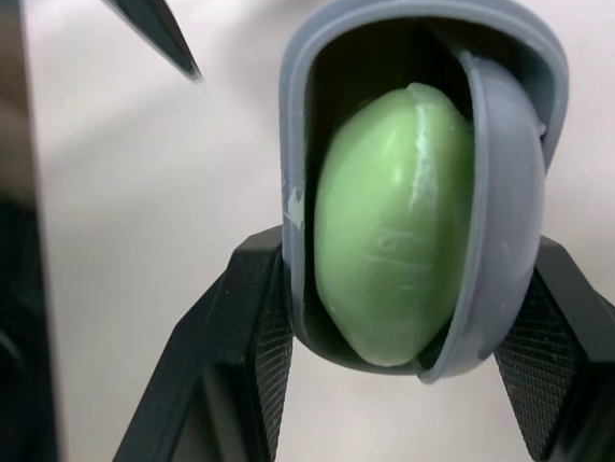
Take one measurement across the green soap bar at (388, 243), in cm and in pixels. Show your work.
Actual size ~ 4.4 cm
Endpoints: (373, 364), (408, 85)
Apparent size = sqrt((408 - 373)**2 + (364 - 85)**2) = 281 px
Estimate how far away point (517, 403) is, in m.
0.071
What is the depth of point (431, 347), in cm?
6.7
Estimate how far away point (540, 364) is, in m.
0.064
